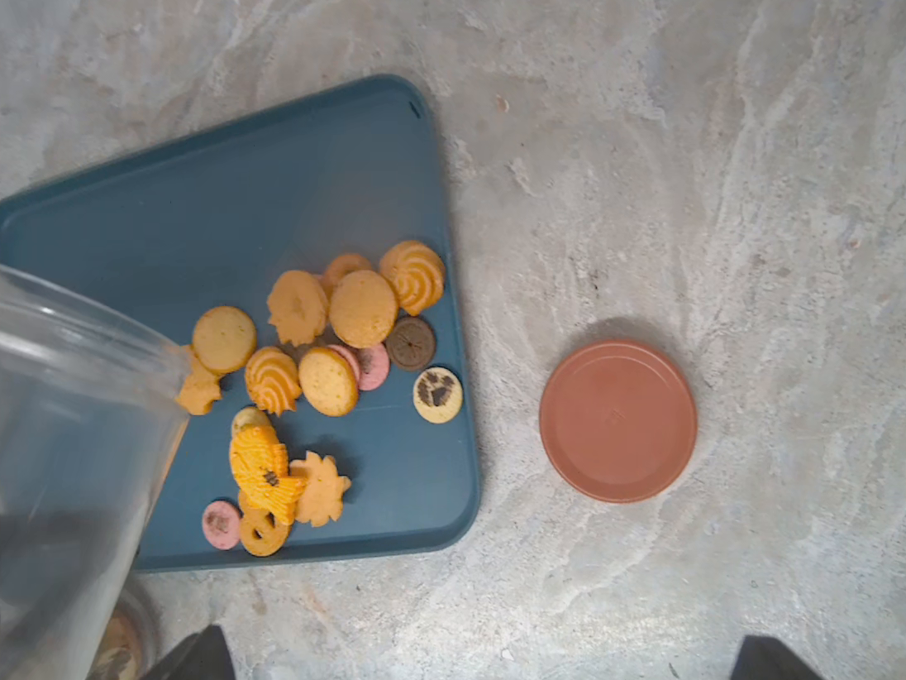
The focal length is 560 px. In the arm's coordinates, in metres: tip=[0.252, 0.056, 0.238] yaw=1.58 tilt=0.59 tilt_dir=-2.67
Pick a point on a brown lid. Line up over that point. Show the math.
Brown lid: at (616, 421)
Going straight down, the gripper lands at: (596, 468)
Gap right in the image ≈ 0.010 m
Gap up in the image ≈ 0.024 m
Image right, in the arm's axes = (cos(yaw), sin(yaw)) = (cos(1.58), sin(1.58)) = (-0.009, 1.000)
Image up, in the arm's axes = (-sin(yaw), cos(yaw)) = (-1.000, -0.009)
Move = gap right × image right + gap up × image up = 0.010 × (-0.009, 1.000) + 0.024 × (-1.000, -0.009) = (-0.024, 0.010) m
Target = tip + move = (0.252, 0.056) + (-0.024, 0.010) = (0.228, 0.066) m
Length of the move = √((-0.024)² + 0.010²) = 0.026 m
Already lined up (within 0.02 m)? 0.026 ≥ 0.02, so no
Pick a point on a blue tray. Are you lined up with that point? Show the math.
Blue tray: at (175, 232)
Going straight down, the gripper lands at: (596, 468)
Gap right in the image ≈ -0.290 m
Gap up in the image ≈ 0.140 m
Image right, in the arm's axes = (cos(yaw), sin(yaw)) = (cos(1.58), sin(1.58)) = (-0.009, 1.000)
Image up, in the arm's axes = (-sin(yaw), cos(yaw)) = (-1.000, -0.009)
Move = gap right × image right + gap up × image up = -0.290 × (-0.009, 1.000) + 0.140 × (-1.000, -0.009) = (-0.137, -0.291) m
Target = tip + move = (0.252, 0.056) + (-0.137, -0.291) = (0.115, -0.235) m
Length of the move = √((-0.137)² + (-0.291)²) = 0.322 m
Lined up (within 0.02 m)? 0.322 ≥ 0.02, so no
